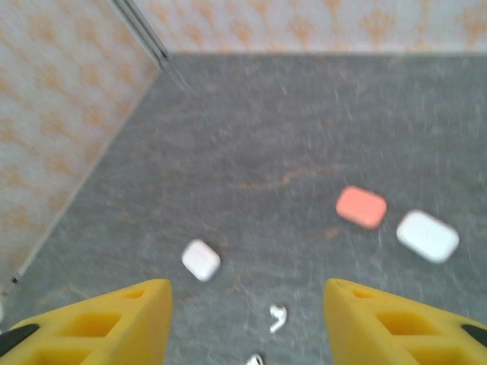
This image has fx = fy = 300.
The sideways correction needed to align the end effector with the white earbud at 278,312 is 3.9 cm right.
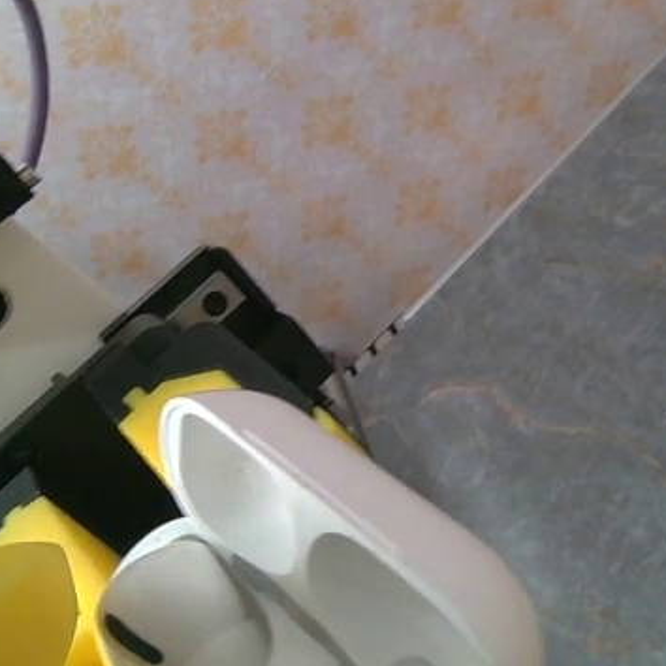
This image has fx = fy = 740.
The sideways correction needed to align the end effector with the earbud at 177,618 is 3.0 cm left.
